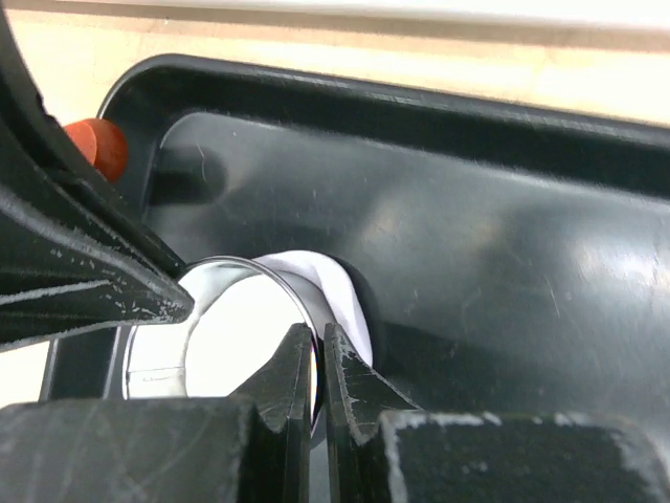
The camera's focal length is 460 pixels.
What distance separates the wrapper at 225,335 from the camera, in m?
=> 0.164 m
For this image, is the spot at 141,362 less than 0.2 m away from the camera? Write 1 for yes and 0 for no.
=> 1
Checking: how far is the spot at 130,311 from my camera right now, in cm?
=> 15.5 cm
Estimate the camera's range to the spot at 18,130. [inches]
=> 4.5 in
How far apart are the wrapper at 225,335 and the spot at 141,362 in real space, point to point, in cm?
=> 3.5 cm
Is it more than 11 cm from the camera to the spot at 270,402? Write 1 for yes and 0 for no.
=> 0
